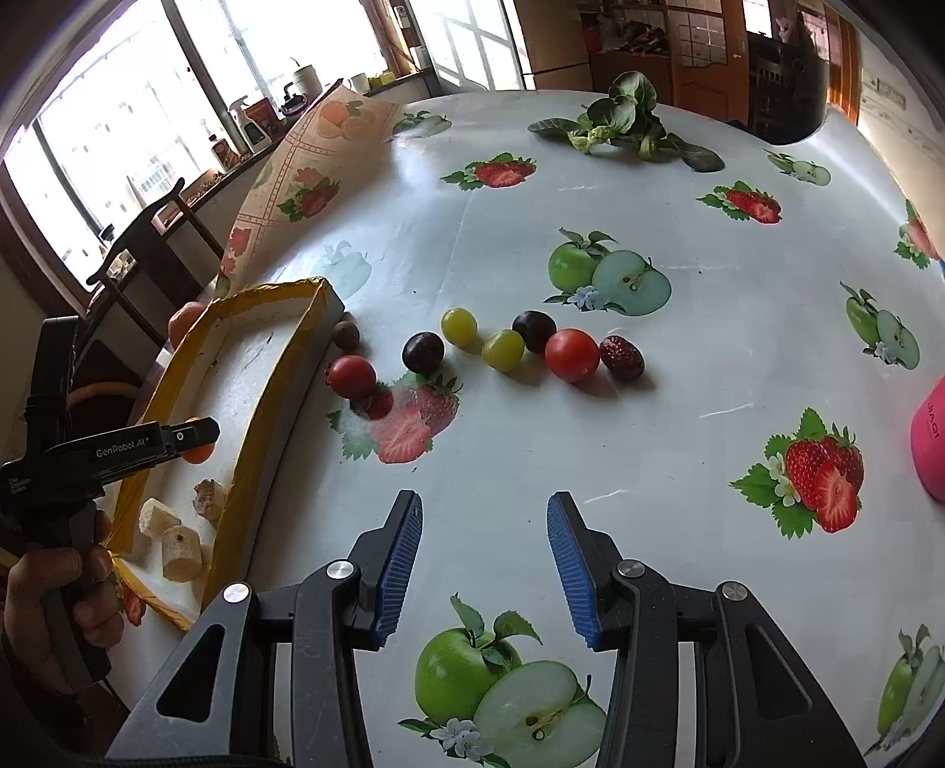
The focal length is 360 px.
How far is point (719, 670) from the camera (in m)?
0.047
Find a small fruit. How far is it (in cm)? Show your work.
Position in the image: (505, 350)
Edges: (489, 366), (520, 335)
Apparent size = sqrt((520 - 489)^2 + (366 - 335)^2) = 44 px
Actual size ≈ 2.6 cm
Depth = focal length * actual size / apparent size = 360 * 2.6 / 44 = 21.3 cm
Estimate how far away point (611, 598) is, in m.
0.072
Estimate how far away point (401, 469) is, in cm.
20.5
